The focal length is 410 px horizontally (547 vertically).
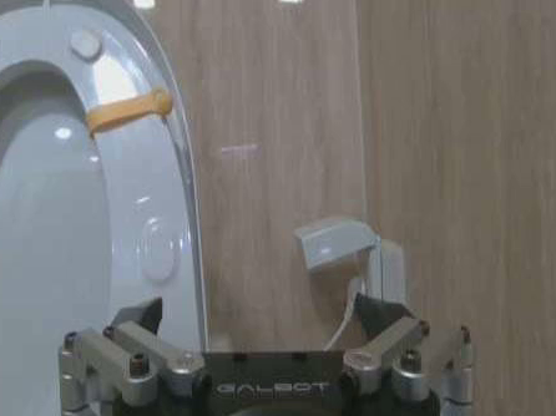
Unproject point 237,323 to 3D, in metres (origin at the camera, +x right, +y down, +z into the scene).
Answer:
(-0.054, 0.113, 0.535)

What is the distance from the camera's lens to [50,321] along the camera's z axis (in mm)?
414

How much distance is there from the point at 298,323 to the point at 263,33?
305mm

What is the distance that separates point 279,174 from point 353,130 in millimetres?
115

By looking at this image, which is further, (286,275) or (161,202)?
(286,275)

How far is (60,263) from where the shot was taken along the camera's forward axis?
0.422 meters

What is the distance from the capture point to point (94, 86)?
16.02 inches

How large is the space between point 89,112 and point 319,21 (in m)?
0.339

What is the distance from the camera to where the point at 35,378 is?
0.404 m

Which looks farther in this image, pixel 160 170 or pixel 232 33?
pixel 232 33

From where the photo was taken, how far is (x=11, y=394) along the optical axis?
1.314ft

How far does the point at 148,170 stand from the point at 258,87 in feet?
0.776

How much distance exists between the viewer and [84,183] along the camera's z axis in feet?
1.414

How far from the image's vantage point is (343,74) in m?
0.581

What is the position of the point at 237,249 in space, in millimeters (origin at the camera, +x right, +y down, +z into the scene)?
(-54, 42, 543)

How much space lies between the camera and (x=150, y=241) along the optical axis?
13.59 inches

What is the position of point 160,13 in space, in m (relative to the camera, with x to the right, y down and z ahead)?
(-0.166, -0.207, 0.557)

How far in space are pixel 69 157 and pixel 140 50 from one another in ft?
0.390

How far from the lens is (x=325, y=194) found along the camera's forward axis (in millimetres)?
566

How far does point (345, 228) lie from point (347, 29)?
219 millimetres
